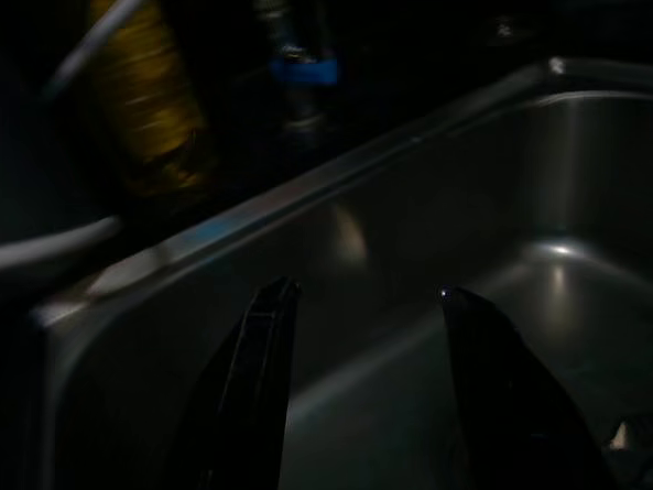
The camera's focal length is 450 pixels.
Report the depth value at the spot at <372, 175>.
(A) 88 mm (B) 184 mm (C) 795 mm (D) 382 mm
(D) 382 mm
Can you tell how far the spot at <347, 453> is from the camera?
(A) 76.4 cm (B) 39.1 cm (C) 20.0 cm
(B) 39.1 cm
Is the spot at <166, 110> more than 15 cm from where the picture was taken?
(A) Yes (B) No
(A) Yes
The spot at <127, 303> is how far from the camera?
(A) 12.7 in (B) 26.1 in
(A) 12.7 in
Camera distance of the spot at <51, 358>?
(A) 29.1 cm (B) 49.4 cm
(A) 29.1 cm
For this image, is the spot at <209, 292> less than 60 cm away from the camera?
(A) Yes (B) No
(A) Yes
